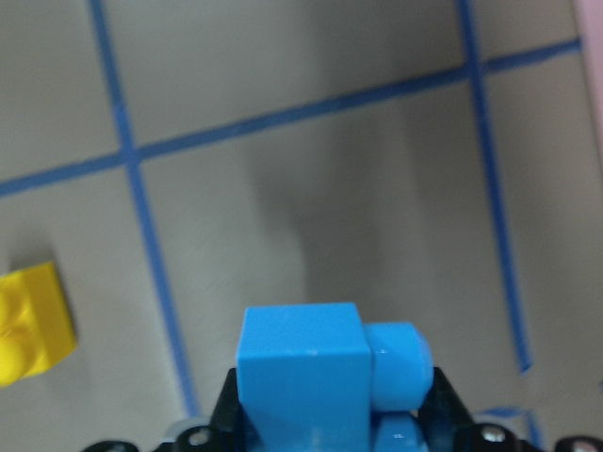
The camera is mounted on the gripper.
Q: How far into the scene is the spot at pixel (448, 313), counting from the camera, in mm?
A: 307 mm.
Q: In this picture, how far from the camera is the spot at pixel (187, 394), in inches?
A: 12.1 in.
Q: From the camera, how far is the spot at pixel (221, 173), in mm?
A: 294 mm.
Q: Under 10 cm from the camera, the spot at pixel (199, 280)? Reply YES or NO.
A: NO.
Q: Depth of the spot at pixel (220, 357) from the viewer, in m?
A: 0.306 m.
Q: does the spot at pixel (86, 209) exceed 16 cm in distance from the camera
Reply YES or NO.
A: YES.
